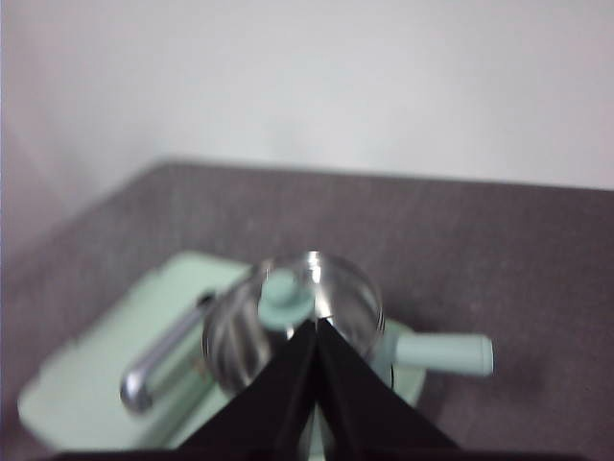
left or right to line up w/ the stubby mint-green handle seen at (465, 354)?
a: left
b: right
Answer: b
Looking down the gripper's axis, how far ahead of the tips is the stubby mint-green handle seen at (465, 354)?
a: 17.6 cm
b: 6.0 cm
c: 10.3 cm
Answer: a
